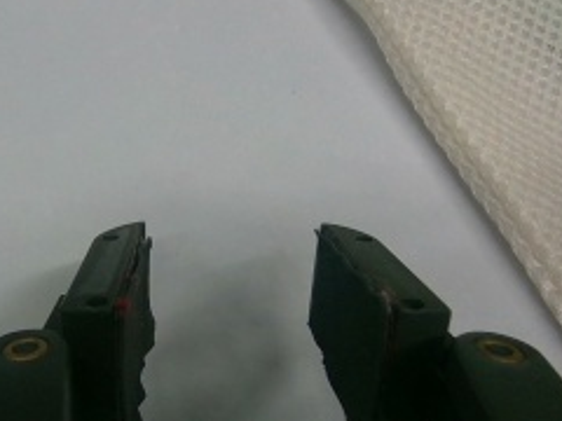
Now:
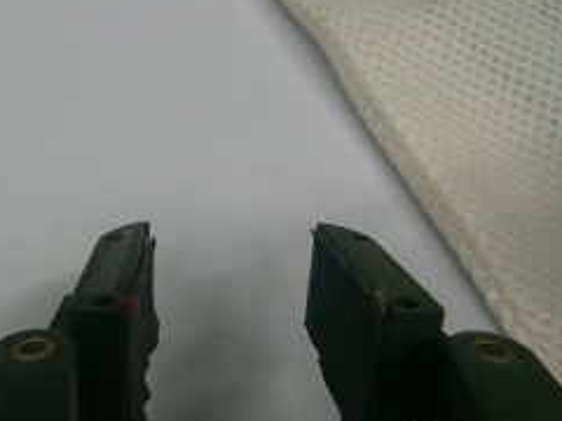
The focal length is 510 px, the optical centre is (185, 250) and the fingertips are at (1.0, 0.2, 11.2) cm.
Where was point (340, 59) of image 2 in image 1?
[386, 35]
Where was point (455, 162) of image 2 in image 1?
[508, 146]
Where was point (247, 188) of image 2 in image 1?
[281, 170]
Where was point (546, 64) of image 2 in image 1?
out of view
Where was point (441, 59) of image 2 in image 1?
[494, 36]
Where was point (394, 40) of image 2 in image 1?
[444, 15]
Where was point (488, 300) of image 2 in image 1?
[542, 292]
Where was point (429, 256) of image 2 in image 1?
[477, 244]
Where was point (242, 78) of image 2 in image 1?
[279, 54]
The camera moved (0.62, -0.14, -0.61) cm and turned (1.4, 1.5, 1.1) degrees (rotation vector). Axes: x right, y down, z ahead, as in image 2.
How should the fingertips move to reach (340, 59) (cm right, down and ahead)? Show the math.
In image 1: (386, 35)
Lens distortion: small
With the camera's turn undone = (386, 35) rotated by (-1.4, -1.5, -1.1) degrees = (365, 48)
Disparity in x = 365 − 340 = 25 px
Pixels from centre = 365 − 185 = 180 px
Depth = (focal length × move right − pixels from centre × move ahead) / disparity = (510 × 0.62 − 180 × (-0.61)) / 25 = (316.2 − (-109.8)) / 25 = 426 / 25 = 17.0 cm
Right of the camera = (x − centre x) × depth / focal length = (340 − 185) × 17.0 / 510 = 5.2 cm
Down from the camera = (y − centre y) × depth / focal length = (59 − 250) × 17.0 / 510 = -6.4 cm
Offset = (right, down, depth) − fingertips = (5.2, -6.4, 17.0) − (1.0, 0.2, 11.2) = (4.2, -6.6, 5.8) cm
Between the fingers? no
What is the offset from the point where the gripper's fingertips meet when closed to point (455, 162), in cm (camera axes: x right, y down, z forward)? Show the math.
In image 1: (508, 146)
Lens distortion: small
With the camera's turn undone = (508, 146) rotated by (-1.4, -1.5, -1.1) degrees = (486, 155)
Disparity in x = 486 − 455 = 31 px
Pixels from centre = 486 − 185 = 301 px
Depth = (focal length × move right − pixels from centre × move ahead) / disparity = (510 × 0.62 − 301 × (-0.61)) / 31 = (316.2 − (-183.61)) / 31 = 499.81 / 31 = 16.1 cm
Right of the camera = (x − centre x) × depth / focal length = (455 − 185) × 16.1 / 510 = 8.5 cm
Down from the camera = (y − centre y) × depth / focal length = (162 − 250) × 16.1 / 510 = -2.8 cm
Offset = (right, down, depth) − fingertips = (8.5, -2.8, 16.1) − (1.0, 0.2, 11.2) = (7.5, -3.0, 4.9) cm
Between the fingers? no
